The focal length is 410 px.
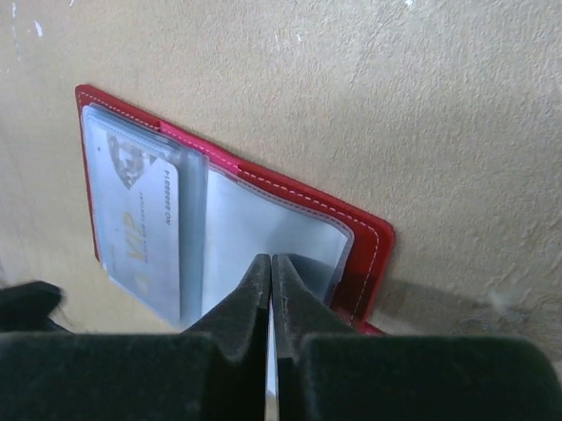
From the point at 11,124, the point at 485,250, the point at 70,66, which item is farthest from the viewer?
the point at 11,124

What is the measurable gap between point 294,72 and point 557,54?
2.58 inches

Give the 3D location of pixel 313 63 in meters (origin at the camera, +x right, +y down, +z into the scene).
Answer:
(0.009, -0.042, 0.118)

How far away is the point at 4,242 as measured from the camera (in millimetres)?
369

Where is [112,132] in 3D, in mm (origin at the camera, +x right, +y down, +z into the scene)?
(-70, -32, 170)

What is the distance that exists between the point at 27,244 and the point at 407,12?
0.341 m

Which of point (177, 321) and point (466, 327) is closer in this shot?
point (466, 327)

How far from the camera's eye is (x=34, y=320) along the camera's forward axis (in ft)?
0.523

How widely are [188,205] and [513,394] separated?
144 mm

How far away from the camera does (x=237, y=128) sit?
5.70 inches

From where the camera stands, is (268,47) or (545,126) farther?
(268,47)

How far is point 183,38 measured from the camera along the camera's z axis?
0.144 meters

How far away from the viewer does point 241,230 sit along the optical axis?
0.513 ft

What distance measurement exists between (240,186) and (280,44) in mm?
50

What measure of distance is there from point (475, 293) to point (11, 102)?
0.267 metres

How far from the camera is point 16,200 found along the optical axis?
12.00 inches

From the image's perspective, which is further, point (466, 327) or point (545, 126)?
point (466, 327)

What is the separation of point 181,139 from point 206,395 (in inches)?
5.39

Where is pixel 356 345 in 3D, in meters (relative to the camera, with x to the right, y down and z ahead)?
(0.006, 0.011, 0.033)

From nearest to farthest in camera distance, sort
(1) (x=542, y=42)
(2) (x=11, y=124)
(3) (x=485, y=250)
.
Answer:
(1) (x=542, y=42)
(3) (x=485, y=250)
(2) (x=11, y=124)

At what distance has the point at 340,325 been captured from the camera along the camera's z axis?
0.083 meters

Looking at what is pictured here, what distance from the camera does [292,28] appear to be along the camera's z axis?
0.117 m

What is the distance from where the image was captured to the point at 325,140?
125 mm
